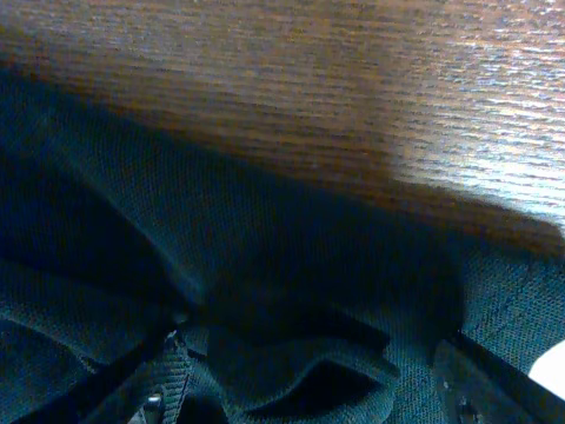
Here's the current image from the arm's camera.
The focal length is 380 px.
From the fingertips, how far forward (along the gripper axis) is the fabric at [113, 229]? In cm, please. About 1.5 cm
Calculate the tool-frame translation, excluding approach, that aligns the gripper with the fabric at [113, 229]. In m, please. Left by 0.050 m; up by 0.026 m
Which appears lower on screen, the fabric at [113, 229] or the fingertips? The fingertips
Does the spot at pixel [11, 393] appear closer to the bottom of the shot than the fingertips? Yes
